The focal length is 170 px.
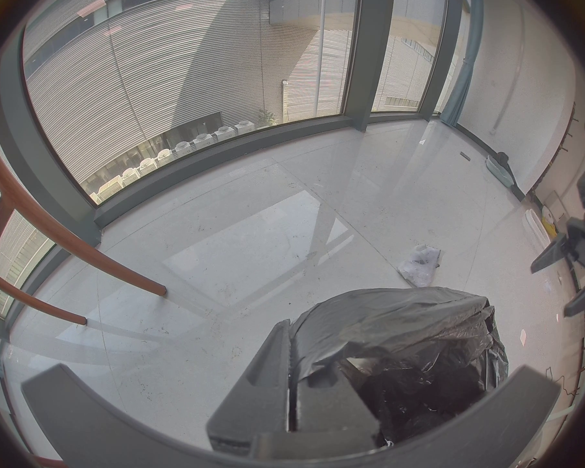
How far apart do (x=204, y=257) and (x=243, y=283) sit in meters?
0.14

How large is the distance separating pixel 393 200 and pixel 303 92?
2.199 feet

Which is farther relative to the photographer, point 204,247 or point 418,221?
point 418,221

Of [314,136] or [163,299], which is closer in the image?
[163,299]

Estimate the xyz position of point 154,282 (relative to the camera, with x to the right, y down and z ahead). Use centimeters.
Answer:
(-32.2, 11.3, 31.3)

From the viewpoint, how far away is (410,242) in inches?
18.93

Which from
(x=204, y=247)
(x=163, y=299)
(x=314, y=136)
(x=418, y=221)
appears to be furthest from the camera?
(x=314, y=136)

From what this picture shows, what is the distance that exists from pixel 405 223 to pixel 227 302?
0.60m

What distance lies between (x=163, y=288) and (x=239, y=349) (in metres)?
0.24

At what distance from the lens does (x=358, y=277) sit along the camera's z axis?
0.41m

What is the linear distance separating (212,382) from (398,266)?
0.54 meters

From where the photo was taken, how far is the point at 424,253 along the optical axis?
0.36 metres

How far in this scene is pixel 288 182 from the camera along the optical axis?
23.75 inches

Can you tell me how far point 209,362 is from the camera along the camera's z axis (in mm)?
277

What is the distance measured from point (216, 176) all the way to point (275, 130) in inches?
14.32

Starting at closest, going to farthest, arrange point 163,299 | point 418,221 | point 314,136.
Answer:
point 163,299, point 418,221, point 314,136

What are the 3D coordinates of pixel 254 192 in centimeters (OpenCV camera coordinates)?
(-13.2, -14.3, 56.7)

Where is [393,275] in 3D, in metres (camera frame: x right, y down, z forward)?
(0.275, 0.112, 0.413)

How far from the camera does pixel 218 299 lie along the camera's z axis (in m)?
0.36

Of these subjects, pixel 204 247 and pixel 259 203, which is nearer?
pixel 204 247

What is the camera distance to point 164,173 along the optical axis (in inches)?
21.61

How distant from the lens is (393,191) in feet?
2.02

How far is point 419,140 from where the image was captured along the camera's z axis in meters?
0.99
